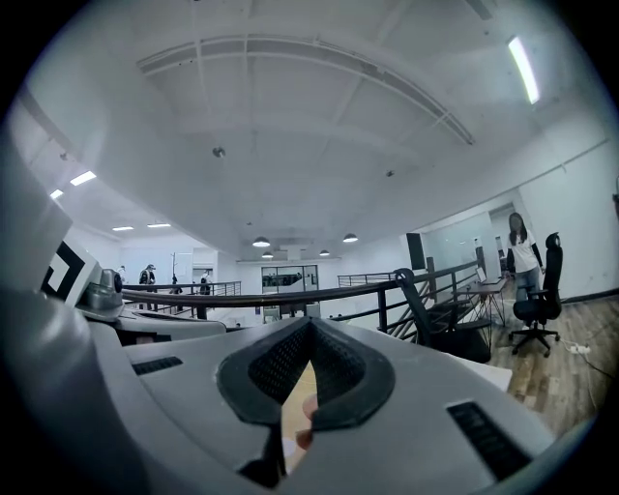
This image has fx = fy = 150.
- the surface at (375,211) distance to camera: 4.24 metres
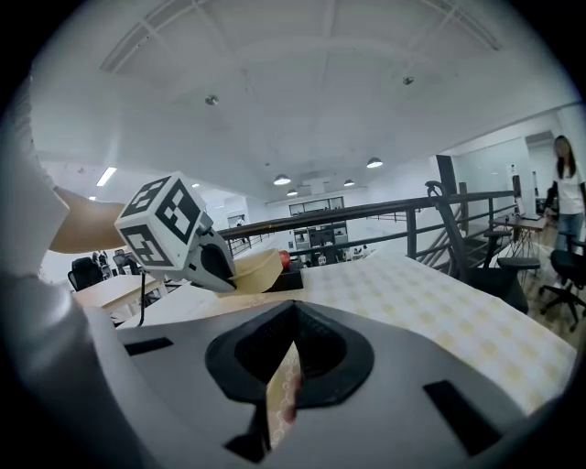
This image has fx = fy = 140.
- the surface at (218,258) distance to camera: 0.22 metres
